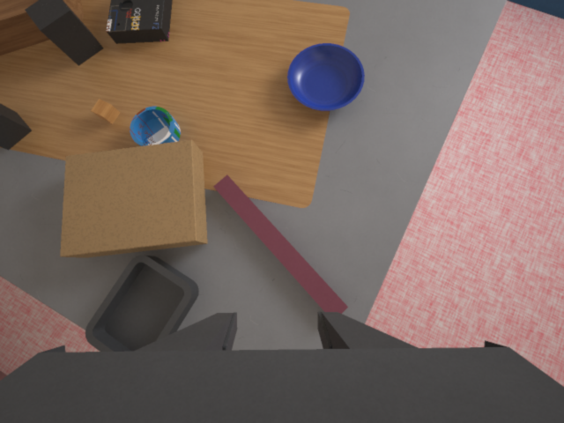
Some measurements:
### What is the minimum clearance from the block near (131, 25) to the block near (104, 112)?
0.096 metres

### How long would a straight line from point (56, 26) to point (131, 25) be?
0.081 metres

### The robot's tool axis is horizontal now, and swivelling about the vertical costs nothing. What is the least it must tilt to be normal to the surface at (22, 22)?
0°

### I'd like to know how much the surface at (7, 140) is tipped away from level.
90°

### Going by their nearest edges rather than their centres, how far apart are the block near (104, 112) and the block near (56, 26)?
0.082 metres

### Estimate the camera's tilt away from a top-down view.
12°

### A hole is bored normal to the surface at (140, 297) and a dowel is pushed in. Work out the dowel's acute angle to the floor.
90°

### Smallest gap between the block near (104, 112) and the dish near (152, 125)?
0.039 metres

